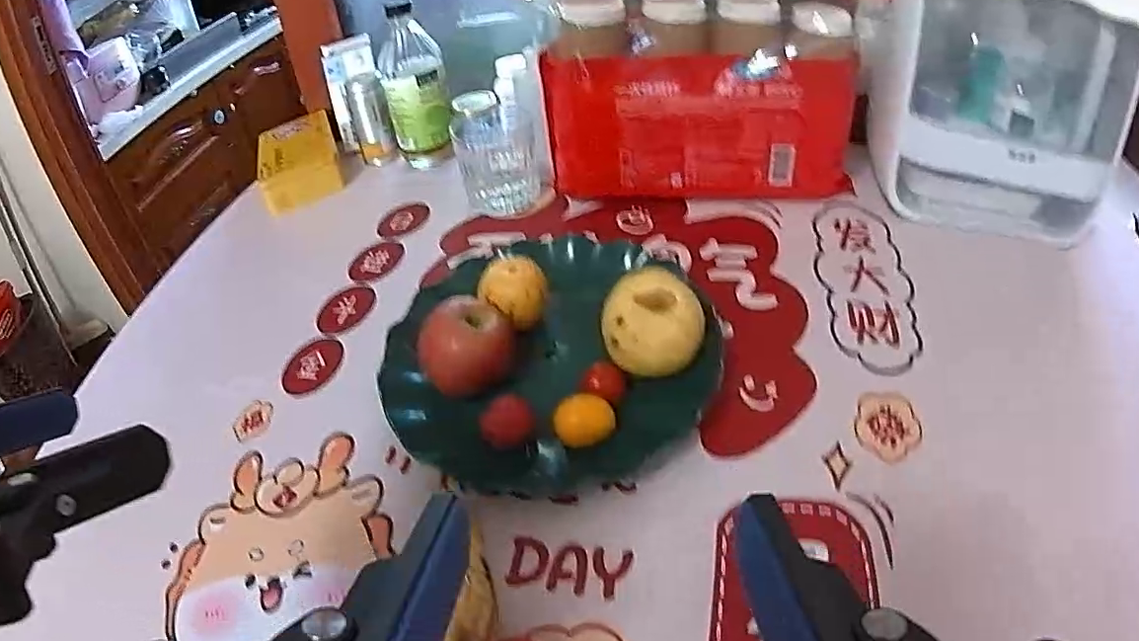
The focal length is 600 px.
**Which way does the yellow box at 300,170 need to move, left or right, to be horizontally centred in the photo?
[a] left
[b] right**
b

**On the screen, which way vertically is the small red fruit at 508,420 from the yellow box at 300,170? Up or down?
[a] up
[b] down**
b

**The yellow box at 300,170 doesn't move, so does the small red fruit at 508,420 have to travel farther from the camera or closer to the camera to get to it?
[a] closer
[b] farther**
b

